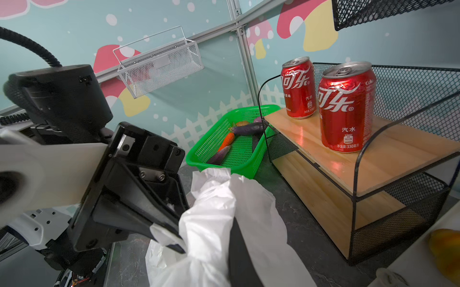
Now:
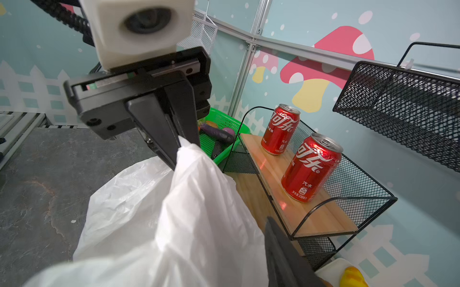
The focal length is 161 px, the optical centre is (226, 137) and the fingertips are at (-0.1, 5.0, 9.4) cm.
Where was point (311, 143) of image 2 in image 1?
[326, 84]
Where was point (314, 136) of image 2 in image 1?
[327, 74]
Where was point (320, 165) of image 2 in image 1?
[349, 100]
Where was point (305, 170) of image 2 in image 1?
[337, 116]
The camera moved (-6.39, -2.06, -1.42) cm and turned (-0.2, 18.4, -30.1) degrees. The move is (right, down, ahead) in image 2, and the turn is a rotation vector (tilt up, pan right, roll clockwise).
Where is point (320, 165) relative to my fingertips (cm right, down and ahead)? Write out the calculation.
In image 1: (349, 100)
Lens distortion: small
Without the rotation = (349, 100) rotated by (0.2, -18.4, 30.1) degrees = (285, 149)
Parallax in x = 285 - 320 = -35 px
Pixels from centre = 285 - 226 = 59 px
Depth = (focal length · move right - pixels from centre · move ahead) / parallax = (161 · (-6.39) - 59 · (-1.42)) / (-35) = (-1028.79 - (-83.78)) / (-35) = -945.01 / (-35) = 27.0 cm
Right of the camera ≈ 15.9 cm
Down from the camera ≈ 4.5 cm
Offset = (right, down, depth) - fingertips = (15.9, 4.5, 27.0) - (-0.1, 5.0, 9.4) = (16.0, -0.5, 17.6) cm
Would the fingertips close on that exact spot? no
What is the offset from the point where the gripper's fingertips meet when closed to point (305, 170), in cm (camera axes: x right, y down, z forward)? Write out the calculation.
In image 1: (337, 116)
Lens distortion: small
Without the rotation = (337, 116) rotated by (0.2, -18.4, 30.1) degrees = (271, 156)
Parallax in x = 271 - 305 = -34 px
Pixels from centre = 271 - 226 = 45 px
Depth = (focal length · move right - pixels from centre · move ahead) / parallax = (161 · (-6.39) - 45 · (-1.42)) / (-34) = (-1028.79 - (-63.9)) / (-34) = -964.89 / (-34) = 28.4 cm
Right of the camera ≈ 14.0 cm
Down from the camera ≈ 5.6 cm
Offset = (right, down, depth) - fingertips = (14.0, 5.6, 28.4) - (-0.1, 5.0, 9.4) = (14.1, 0.6, 19.0) cm
Would the fingertips close on that exact spot? no
